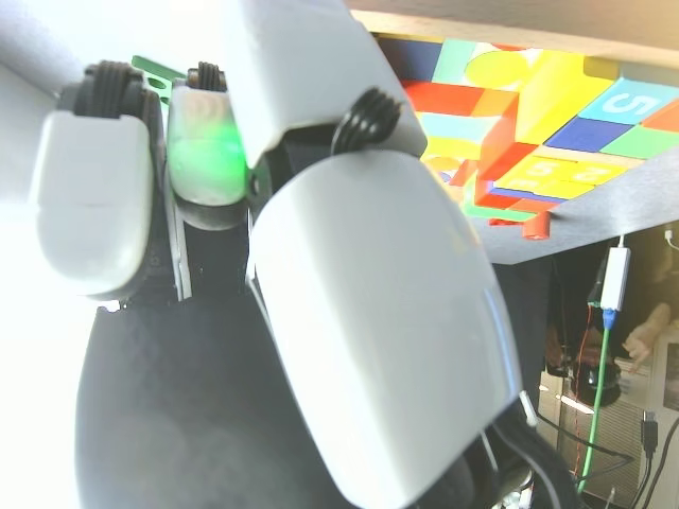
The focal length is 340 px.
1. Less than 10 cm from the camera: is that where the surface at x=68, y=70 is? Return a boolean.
False
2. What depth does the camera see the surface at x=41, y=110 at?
About 24.8 cm.
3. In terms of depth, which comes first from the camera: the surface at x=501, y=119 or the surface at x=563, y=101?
The surface at x=563, y=101.
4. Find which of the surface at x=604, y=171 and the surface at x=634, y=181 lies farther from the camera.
The surface at x=634, y=181.
